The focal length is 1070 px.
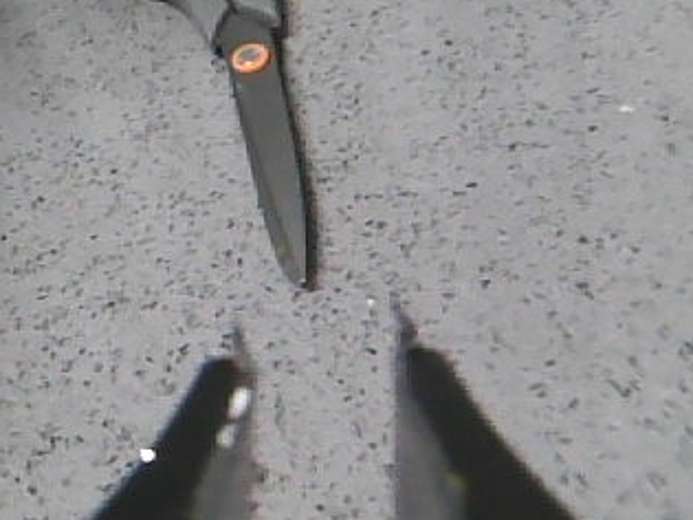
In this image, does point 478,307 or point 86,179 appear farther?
point 86,179

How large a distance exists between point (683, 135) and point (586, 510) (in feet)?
0.335

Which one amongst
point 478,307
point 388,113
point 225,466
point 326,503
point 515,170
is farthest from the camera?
point 388,113

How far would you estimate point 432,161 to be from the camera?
275mm

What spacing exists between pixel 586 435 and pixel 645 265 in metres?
0.045

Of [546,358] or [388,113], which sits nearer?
[546,358]

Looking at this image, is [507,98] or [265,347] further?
[507,98]

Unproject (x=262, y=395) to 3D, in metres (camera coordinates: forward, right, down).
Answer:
(0.239, -0.018, 0.029)

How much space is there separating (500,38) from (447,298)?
9.2 centimetres

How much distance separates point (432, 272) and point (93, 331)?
0.267 ft

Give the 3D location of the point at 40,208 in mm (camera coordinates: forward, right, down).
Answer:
(288, -82, -14)

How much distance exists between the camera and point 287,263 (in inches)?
10.14

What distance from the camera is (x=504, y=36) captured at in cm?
30.1

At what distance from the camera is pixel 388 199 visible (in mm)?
269

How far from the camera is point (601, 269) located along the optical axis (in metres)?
0.245

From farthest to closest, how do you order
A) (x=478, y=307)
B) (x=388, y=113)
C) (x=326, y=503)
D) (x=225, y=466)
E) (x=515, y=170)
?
(x=388, y=113)
(x=515, y=170)
(x=478, y=307)
(x=326, y=503)
(x=225, y=466)

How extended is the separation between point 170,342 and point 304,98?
85 mm

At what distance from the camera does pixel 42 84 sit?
32.3cm

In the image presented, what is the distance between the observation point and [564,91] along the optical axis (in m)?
0.283

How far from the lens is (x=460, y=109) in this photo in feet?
0.937

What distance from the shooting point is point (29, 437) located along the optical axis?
0.792 feet

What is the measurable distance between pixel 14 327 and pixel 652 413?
14.8 centimetres

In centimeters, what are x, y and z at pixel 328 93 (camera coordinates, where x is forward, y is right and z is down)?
(29.8, -0.5, -4.6)
